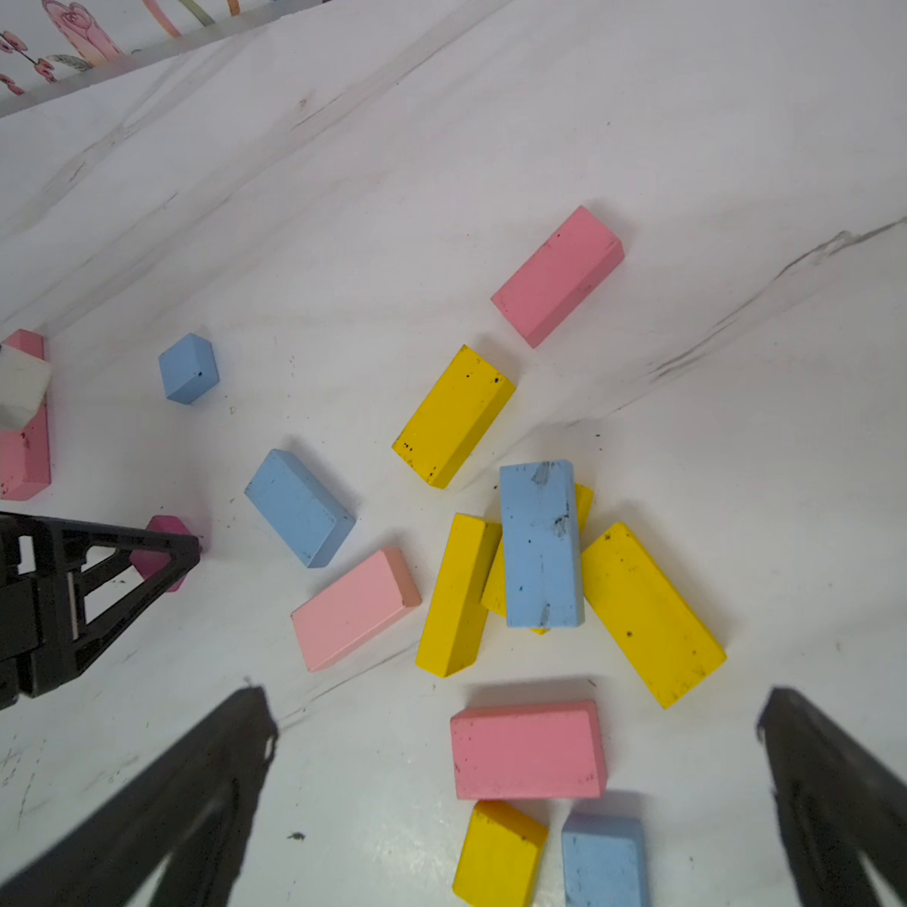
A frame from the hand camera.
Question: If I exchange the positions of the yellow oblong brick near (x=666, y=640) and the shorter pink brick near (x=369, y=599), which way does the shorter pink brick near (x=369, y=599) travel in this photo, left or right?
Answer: Right

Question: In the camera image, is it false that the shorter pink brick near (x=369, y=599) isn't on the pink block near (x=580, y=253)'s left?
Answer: Yes

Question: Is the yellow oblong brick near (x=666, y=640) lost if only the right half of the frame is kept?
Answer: No

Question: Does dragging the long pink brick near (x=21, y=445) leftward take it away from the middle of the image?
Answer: Yes

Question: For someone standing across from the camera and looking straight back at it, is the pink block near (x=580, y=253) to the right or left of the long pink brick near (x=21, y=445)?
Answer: Left

